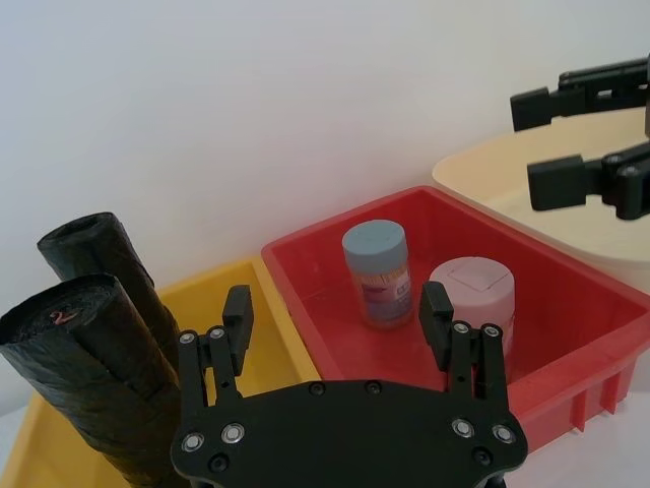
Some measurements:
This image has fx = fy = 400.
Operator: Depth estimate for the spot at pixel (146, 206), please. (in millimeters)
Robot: 337 mm
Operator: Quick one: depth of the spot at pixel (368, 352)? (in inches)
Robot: 13 in
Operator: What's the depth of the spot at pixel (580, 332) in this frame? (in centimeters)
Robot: 26 cm
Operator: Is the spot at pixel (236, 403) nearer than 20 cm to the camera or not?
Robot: Yes
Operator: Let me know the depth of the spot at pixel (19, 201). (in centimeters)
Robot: 30 cm
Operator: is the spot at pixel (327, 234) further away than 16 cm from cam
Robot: Yes
